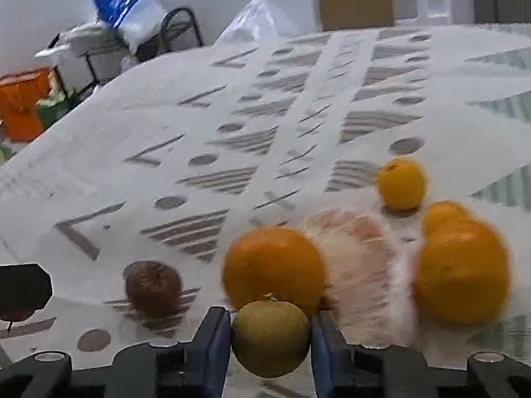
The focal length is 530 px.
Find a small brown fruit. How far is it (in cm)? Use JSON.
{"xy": [154, 284], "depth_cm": 22.6}
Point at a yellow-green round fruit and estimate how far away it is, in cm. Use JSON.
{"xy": [268, 332], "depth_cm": 12.6}
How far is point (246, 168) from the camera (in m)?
0.312
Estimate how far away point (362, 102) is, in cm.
33.9
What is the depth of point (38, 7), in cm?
211.9
